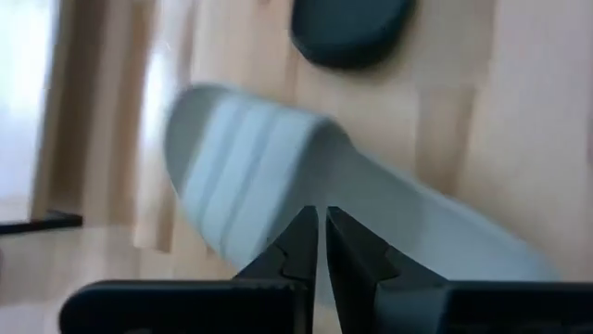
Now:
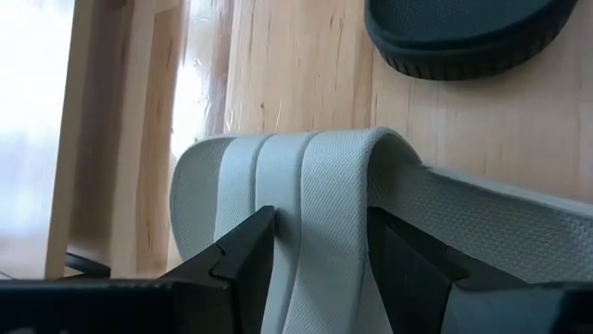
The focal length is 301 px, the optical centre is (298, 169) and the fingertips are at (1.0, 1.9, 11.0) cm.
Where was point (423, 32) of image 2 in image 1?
[322, 40]
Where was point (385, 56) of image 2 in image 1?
[302, 53]
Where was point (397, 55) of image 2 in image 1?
[308, 54]
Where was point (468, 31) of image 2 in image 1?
[347, 40]
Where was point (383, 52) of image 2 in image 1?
[300, 50]
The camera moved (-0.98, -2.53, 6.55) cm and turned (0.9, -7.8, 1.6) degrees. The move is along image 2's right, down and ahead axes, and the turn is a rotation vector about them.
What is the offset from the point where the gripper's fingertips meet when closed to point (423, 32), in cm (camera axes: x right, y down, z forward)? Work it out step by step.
In image 1: (322, 40)
Lens distortion: small
With the camera's turn undone = (322, 40) rotated by (-0.9, 7.8, -1.6) degrees = (360, 42)
Shift in x = 360 - 423 = -63 px
Pixels from centre = 360 - 298 = 62 px
Depth = (focal length * move right - pixels from centre * move ahead) / shift = (301 * (-0.98) - 62 * 6.55) / (-63) = (-294.98 - 406.1) / (-63) = -701.08 / (-63) = 11.1 cm
Right of the camera = (x - centre x) * depth / focal length = (423 - 298) * 11.1 / 301 = 4.6 cm
Down from the camera = (y - centre y) * depth / focal length = (32 - 169) * 11.1 / 301 = -5.1 cm
Offset = (right, down, depth) - fingertips = (4.6, -5.1, 11.1) - (1.0, 1.9, 11.0) = (3.6, -7.0, 0.1) cm
Between the fingers? no
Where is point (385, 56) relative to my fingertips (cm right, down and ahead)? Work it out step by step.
In image 1: (302, 53)
Lens distortion: small
With the camera's turn undone = (302, 53) rotated by (-0.9, 7.8, -1.6) degrees = (340, 57)
Shift in x = 340 - 385 = -45 px
Pixels from centre = 340 - 298 = 42 px
Depth = (focal length * move right - pixels from centre * move ahead) / shift = (301 * (-0.98) - 42 * 6.55) / (-45) = (-294.98 - 275.1) / (-45) = -570.08 / (-45) = 12.7 cm
Right of the camera = (x - centre x) * depth / focal length = (385 - 298) * 12.7 / 301 = 3.7 cm
Down from the camera = (y - centre y) * depth / focal length = (56 - 169) * 12.7 / 301 = -4.8 cm
Offset = (right, down, depth) - fingertips = (3.7, -4.8, 12.7) - (1.0, 1.9, 11.0) = (2.7, -6.7, 1.7) cm
Between the fingers? no
